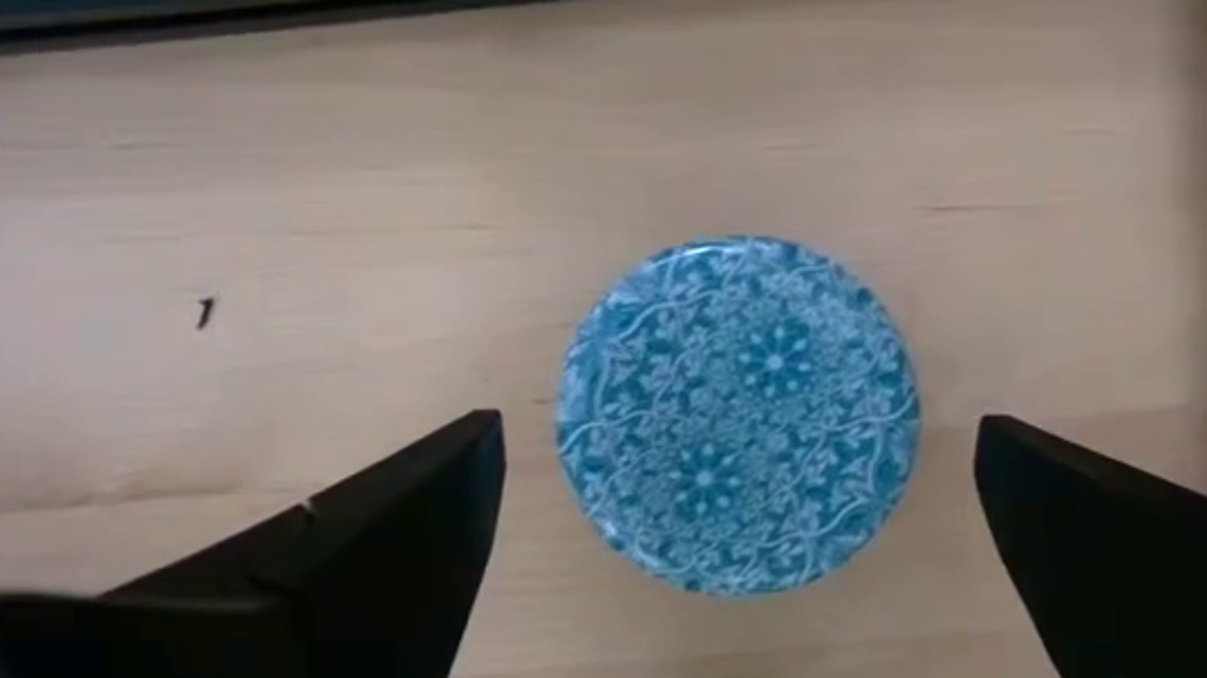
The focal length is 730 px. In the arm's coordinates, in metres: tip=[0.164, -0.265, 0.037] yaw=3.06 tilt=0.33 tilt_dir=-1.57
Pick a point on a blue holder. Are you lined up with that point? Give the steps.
Blue holder: pixel (740, 415)
Where the gripper would land: (746, 436)
Offset right in the image ≈ 0.000 m
Offset up in the image ≈ 0.004 m
Image right, in the arm's axes = (cos(yaw), sin(yaw)) = (cos(3.06), sin(3.06)) = (-0.997, 0.082)
Image up, in the arm's axes = (-sin(yaw), cos(yaw)) = (-0.082, -0.997)
Move = offset right × image right + offset up × image up = 0.000 × (-0.997, 0.082) + 0.004 × (-0.082, -0.997) = (0.000, -0.004) m
Target = tip + move = (0.164, -0.265) + (0.000, -0.004) = (0.164, -0.269) m
Length of the move = √(0.000² + (-0.004)²) = 0.004 m
Lined up (within 0.02 m)? 0.004 < 0.02, so yes
